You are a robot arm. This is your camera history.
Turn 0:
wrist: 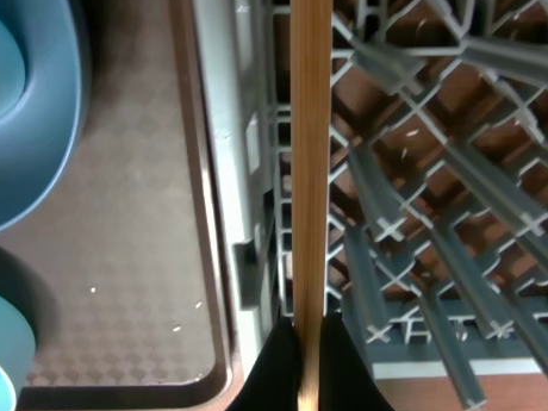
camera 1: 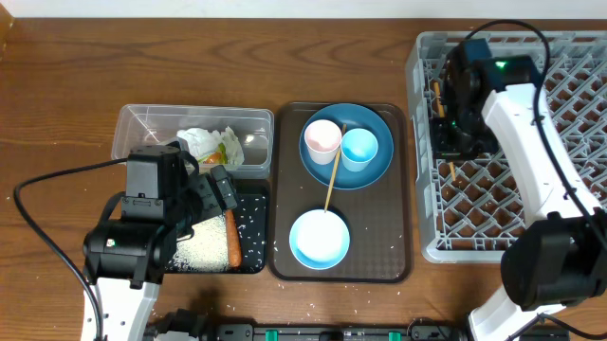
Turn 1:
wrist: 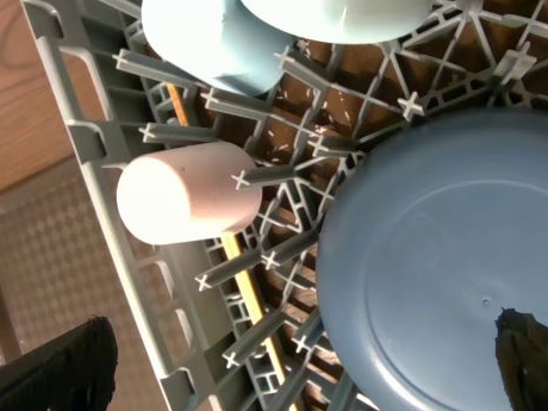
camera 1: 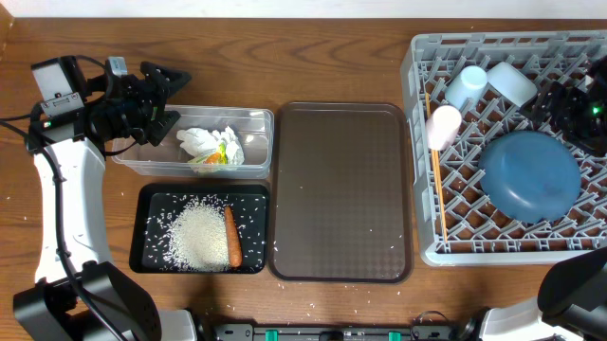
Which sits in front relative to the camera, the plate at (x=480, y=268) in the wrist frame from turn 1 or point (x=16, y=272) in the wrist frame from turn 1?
the plate at (x=480, y=268) in the wrist frame from turn 1
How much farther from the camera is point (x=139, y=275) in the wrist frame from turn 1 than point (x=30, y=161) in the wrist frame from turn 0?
7.0 cm
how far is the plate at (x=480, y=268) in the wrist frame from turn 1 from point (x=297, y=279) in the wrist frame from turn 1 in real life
15.6 cm
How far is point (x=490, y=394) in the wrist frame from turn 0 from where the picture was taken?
32.3 cm
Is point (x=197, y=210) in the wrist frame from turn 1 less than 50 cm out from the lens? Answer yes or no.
yes
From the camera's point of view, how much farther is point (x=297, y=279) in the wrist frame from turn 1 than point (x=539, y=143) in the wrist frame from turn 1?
13.6 cm
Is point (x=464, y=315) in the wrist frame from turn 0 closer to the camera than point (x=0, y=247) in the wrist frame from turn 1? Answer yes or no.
yes
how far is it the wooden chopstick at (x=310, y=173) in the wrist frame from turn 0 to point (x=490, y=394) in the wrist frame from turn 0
35.0 cm
